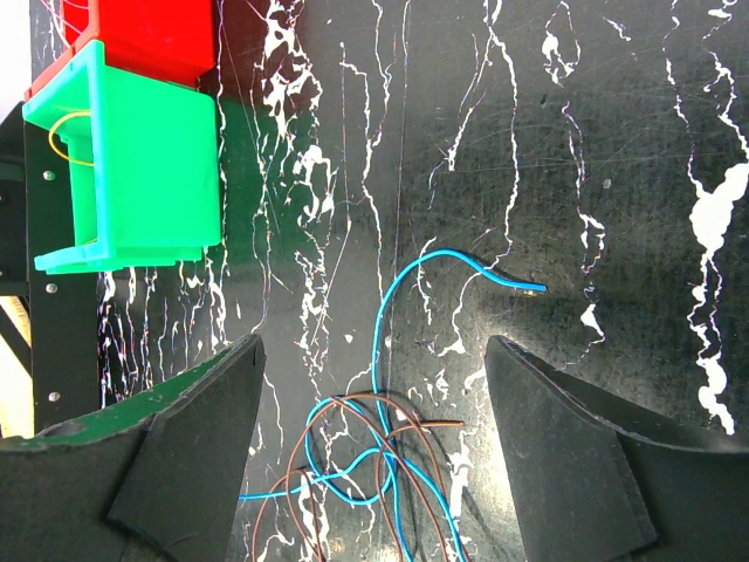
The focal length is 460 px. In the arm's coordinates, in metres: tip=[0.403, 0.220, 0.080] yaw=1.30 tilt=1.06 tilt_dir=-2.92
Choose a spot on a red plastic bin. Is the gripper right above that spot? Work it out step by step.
Red plastic bin: at (159, 40)
Where the gripper would land: (472, 330)
Error right in the image: about -0.185 m
Error up in the image: about 0.173 m
Image right, in the arm's axes = (cos(yaw), sin(yaw)) = (cos(1.30), sin(1.30)) = (0.267, 0.964)
Image up, in the arm's axes = (-sin(yaw), cos(yaw)) = (-0.964, 0.267)
Move = error right * image right + error up * image up = -0.185 * (0.267, 0.964) + 0.173 * (-0.964, 0.267) = (-0.216, -0.132) m
New position = tip + move = (0.403, 0.220) + (-0.216, -0.132) = (0.187, 0.088) m
Distance to move = sqrt((-0.216)^2 + (-0.132)^2) = 0.253 m
Lined up (within 0.02 m)? 0.253 >= 0.02, so no
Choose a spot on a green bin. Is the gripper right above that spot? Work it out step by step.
Green bin: at (146, 198)
Where the gripper would land: (472, 330)
Error right in the image: about -0.182 m
Error up in the image: about 0.073 m
Image right, in the arm's axes = (cos(yaw), sin(yaw)) = (cos(1.30), sin(1.30)) = (0.267, 0.964)
Image up, in the arm's axes = (-sin(yaw), cos(yaw)) = (-0.964, 0.267)
Move = error right * image right + error up * image up = -0.182 * (0.267, 0.964) + 0.073 * (-0.964, 0.267) = (-0.119, -0.156) m
New position = tip + move = (0.403, 0.220) + (-0.119, -0.156) = (0.284, 0.064) m
Distance to move = sqrt((-0.119)^2 + (-0.156)^2) = 0.196 m
Lined up (within 0.02 m)? 0.196 >= 0.02, so no
